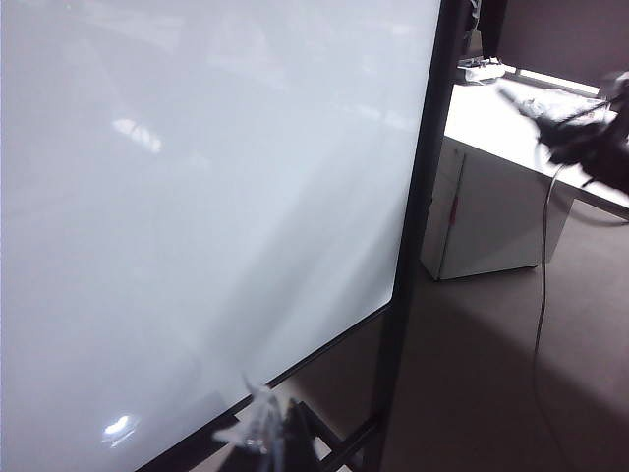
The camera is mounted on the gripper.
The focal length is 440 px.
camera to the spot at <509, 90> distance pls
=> About 153.0 cm from the camera.
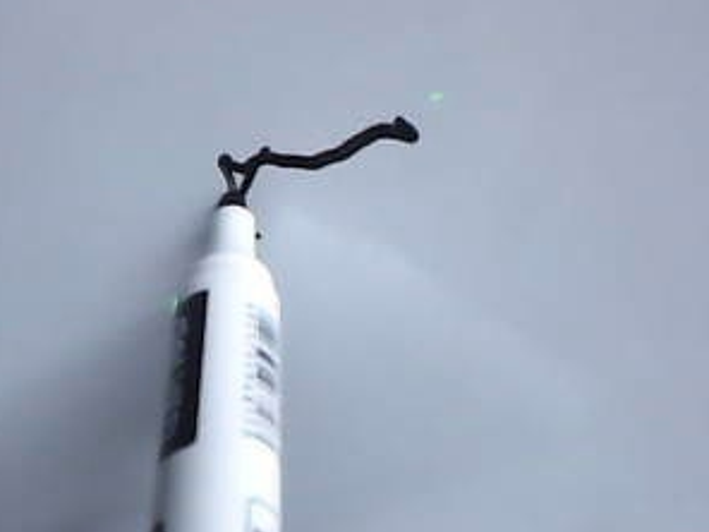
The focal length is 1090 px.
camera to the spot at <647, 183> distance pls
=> About 15.4 cm from the camera.
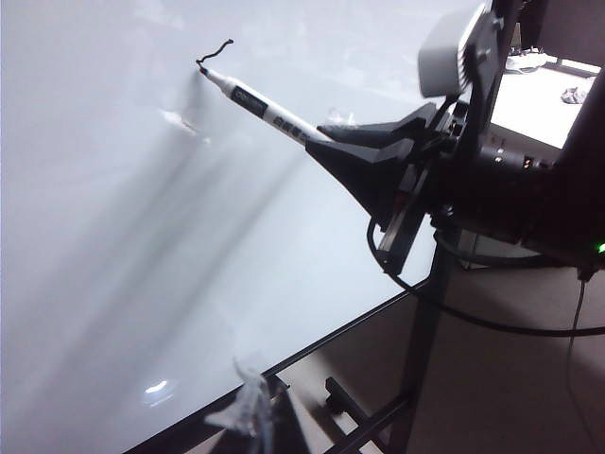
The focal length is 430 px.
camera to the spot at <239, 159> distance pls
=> About 38.2 cm from the camera.
